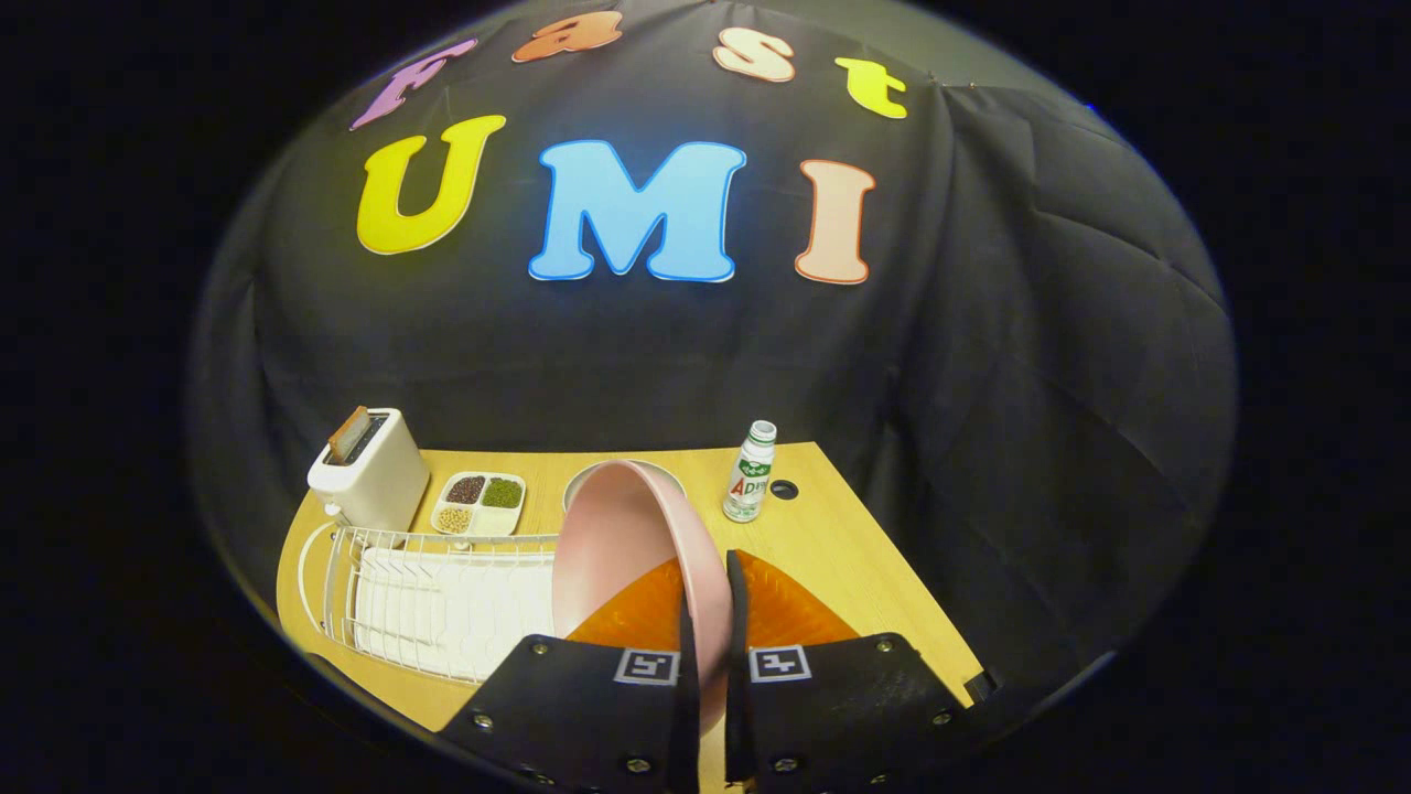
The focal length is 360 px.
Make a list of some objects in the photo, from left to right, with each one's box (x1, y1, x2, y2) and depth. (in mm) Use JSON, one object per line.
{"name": "white divided tray", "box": [431, 472, 528, 537], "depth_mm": 438}
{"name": "blue letter M", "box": [529, 140, 746, 282], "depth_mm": 466}
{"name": "white bottle", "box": [723, 420, 776, 523], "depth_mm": 478}

